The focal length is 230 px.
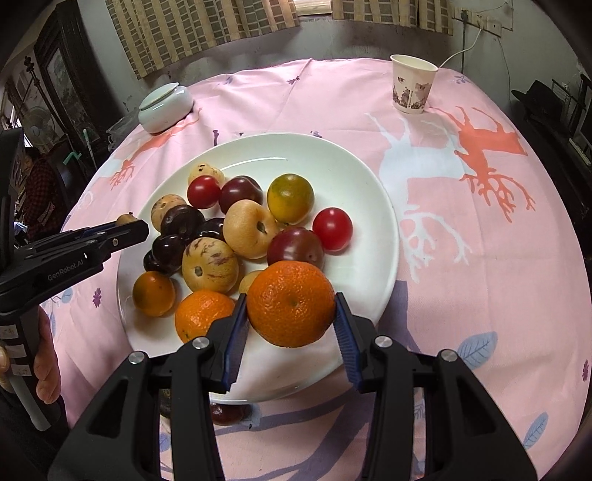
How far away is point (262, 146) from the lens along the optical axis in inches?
9.28

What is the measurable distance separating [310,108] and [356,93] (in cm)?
9.4

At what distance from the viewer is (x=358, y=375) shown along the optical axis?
6.4cm

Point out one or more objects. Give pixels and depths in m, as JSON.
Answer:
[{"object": "round bench", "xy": [480, 229], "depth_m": 0.156}]

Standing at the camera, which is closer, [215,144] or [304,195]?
[304,195]

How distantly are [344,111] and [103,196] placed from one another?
46.3 cm

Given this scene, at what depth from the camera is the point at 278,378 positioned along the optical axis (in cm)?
12.1

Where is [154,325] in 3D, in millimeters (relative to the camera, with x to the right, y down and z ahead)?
(-121, 73, 163)

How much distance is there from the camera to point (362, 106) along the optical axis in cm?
29.5

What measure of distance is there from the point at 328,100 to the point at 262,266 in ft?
0.985

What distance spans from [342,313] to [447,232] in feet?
0.453

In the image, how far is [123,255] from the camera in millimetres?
187

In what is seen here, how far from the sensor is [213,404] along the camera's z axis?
0.118 meters

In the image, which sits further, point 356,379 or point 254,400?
point 254,400

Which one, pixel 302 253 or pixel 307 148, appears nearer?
pixel 302 253

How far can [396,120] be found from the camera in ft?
0.859

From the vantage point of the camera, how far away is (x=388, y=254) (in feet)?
0.466

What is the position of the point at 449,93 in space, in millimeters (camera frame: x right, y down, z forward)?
(295, -280, 283)
